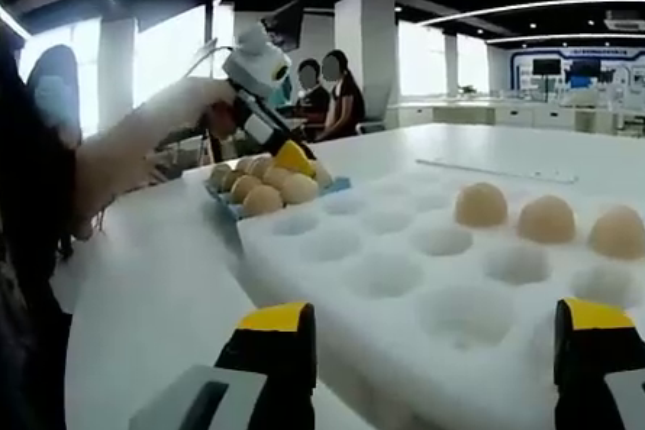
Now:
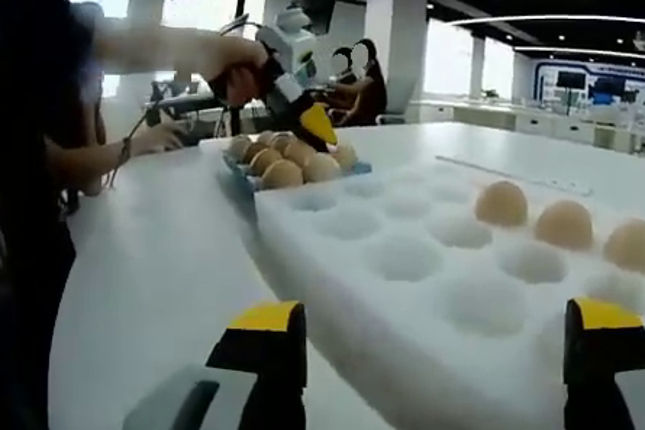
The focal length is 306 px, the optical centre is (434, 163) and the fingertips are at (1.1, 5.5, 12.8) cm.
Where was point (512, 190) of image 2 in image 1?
[489, 191]
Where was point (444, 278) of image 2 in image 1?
[427, 290]
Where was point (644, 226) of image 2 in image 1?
[628, 213]
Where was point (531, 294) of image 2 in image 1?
[517, 297]
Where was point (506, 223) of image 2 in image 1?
[487, 225]
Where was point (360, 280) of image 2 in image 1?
[344, 301]
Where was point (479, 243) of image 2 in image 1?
[460, 249]
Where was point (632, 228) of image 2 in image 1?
[616, 216]
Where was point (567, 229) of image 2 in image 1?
[549, 225]
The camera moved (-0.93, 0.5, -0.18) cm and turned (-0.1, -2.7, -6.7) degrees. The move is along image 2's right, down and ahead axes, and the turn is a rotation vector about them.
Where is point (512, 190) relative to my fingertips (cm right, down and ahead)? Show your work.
Same point in image 1: (489, 191)
Lens distortion: small
With the camera's turn undone = (489, 191) rotated by (0.1, 2.7, 6.7) degrees = (500, 198)
Shift in x = 500 - 512 = -12 px
Pixels from centre = 500 - 434 = 66 px
Depth = (focal length × move right - pixels from centre × move ahead) / shift = (306 × (-0.93) - 66 × (-0.18)) / (-12) = (-284.58 - (-11.88)) / (-12) = -272.7 / (-12) = 22.7 cm
Right of the camera = (x - centre x) × depth / focal length = (512 - 434) × 22.7 / 306 = 5.8 cm
Down from the camera = (y - centre y) × depth / focal length = (190 - 163) × 22.7 / 306 = 2.0 cm
Offset = (right, down, depth) - fingertips = (5.8, 2.0, 22.7) - (1.1, 5.5, 12.8) = (4.7, -3.5, 9.9) cm
Is that point where the fingertips would close? no
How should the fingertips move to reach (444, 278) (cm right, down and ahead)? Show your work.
Same point in image 1: (427, 290)
Lens distortion: too large to triangulate
Depth by eye ≈ 15.0 cm
Right of the camera ≈ 0.5 cm
Down from the camera ≈ 5.9 cm
Offset = (right, down, depth) - fingertips = (0.5, 5.9, 15.0) - (1.1, 5.5, 12.8) = (-0.6, 0.4, 2.2) cm
Is that point where the fingertips would close? no
